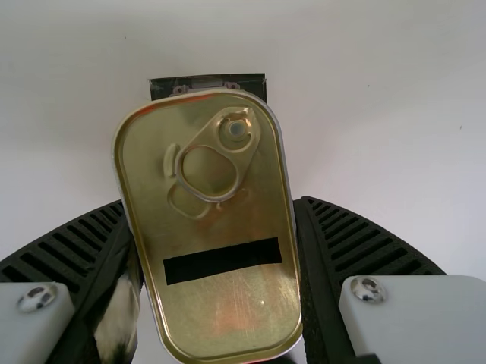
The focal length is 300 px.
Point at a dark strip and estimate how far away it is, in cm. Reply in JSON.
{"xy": [196, 265], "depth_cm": 10.3}
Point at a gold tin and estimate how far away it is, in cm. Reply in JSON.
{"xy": [200, 161], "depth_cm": 9.8}
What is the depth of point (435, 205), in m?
0.214
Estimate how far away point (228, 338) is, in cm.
10.7
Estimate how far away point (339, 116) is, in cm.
19.4
